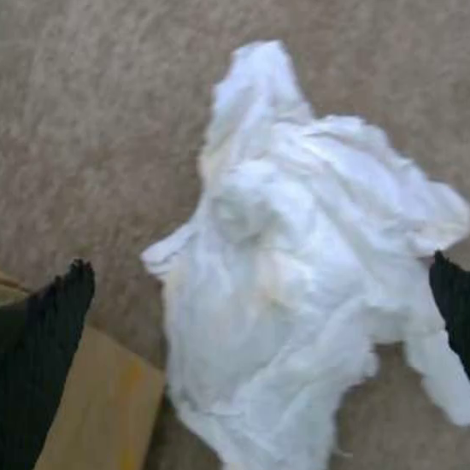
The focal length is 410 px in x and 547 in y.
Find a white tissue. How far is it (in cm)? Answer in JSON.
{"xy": [294, 270], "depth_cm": 12.7}
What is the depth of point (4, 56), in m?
0.21
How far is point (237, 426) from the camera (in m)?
0.14
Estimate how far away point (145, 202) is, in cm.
17.5
